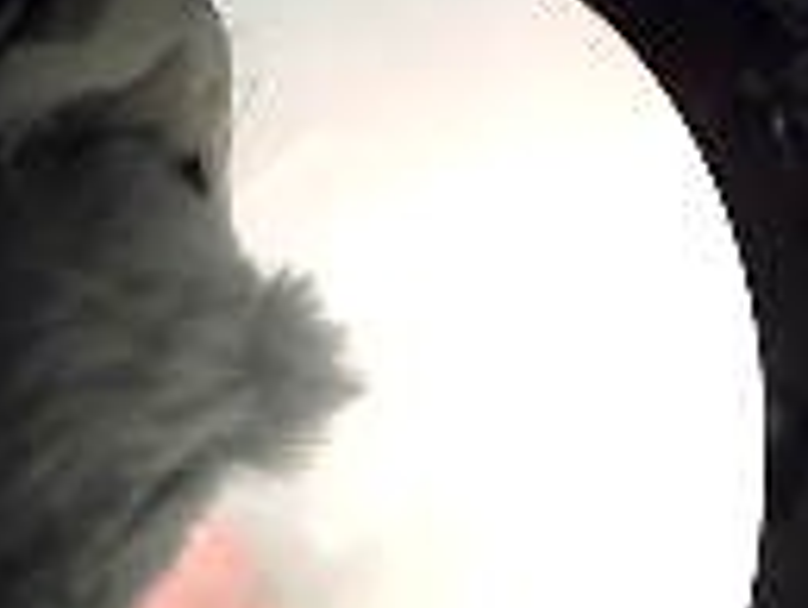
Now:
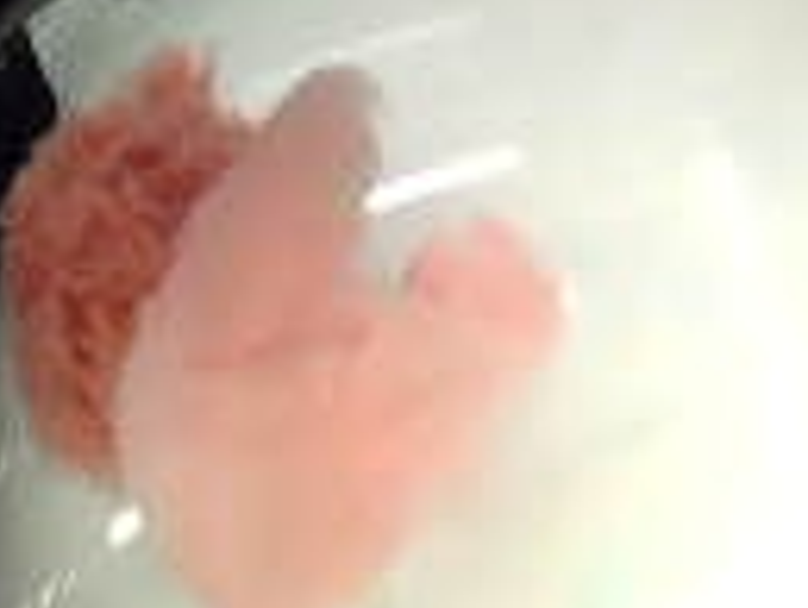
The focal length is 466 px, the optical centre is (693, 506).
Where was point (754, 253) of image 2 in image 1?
[413, 394]
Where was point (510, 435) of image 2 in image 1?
[288, 594]
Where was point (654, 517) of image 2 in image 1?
out of view
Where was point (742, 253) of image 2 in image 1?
[402, 400]
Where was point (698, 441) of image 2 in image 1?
[412, 553]
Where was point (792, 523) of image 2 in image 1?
[522, 585]
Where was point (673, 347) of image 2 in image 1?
[370, 495]
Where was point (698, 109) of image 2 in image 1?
[341, 302]
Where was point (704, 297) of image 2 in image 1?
[381, 449]
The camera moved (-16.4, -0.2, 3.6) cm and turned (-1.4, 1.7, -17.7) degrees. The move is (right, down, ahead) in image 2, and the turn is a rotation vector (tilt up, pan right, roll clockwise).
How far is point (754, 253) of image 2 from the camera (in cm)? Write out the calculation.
Same point in image 1: (413, 394)
Lens distortion: too large to triangulate
Estimated depth ≈ 19.2 cm
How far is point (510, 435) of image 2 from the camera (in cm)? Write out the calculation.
Same point in image 1: (288, 594)
Lens distortion: too large to triangulate
Estimated depth ≈ 15.7 cm
